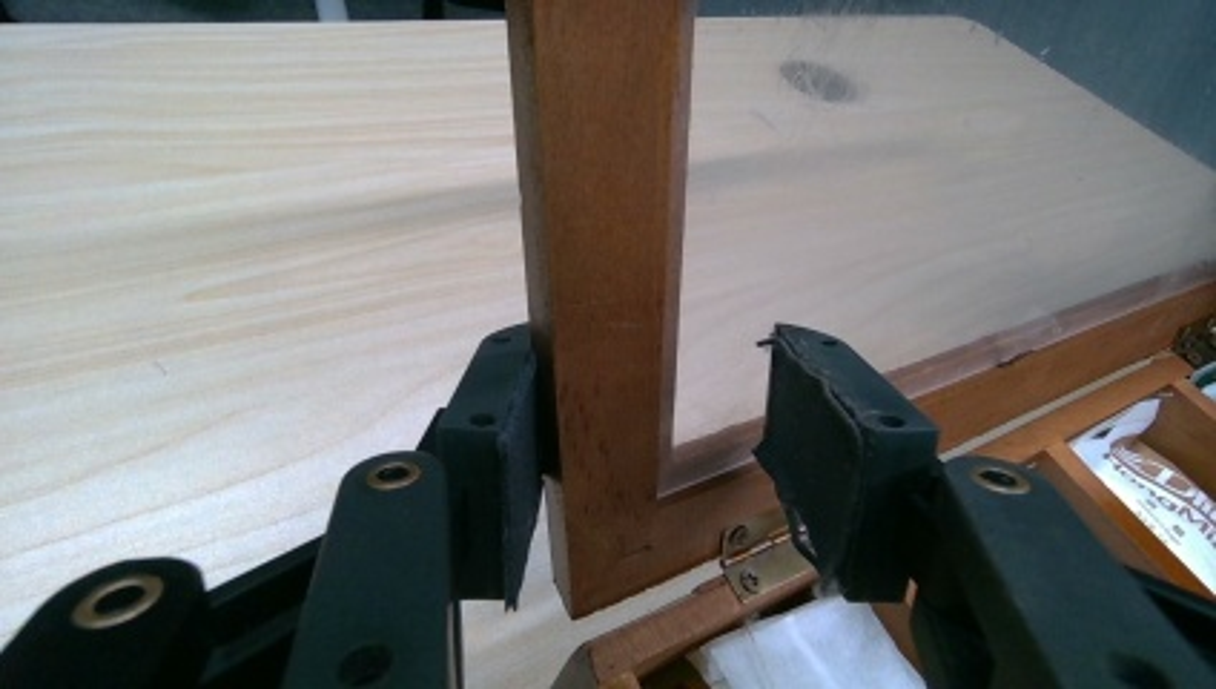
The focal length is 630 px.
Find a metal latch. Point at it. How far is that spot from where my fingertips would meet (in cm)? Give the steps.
Where the fingertips would meet: pixel (660, 385), depth ≈ 11.4 cm
Metal latch: pixel (761, 561), depth ≈ 11.9 cm
Ahead = object depth − fingertip depth = 11.9 − 11.4 = 0.5 cm
Right of the fingertips ≈ 2.0 cm
Down from the fingertips ≈ 3.4 cm
Total distance = √(ahead² + right² + down²) = √(0.5² + 2.0² + 3.4²) = 4.0 cm
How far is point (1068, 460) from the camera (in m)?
0.15
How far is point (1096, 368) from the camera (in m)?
0.18
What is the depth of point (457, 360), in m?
0.20
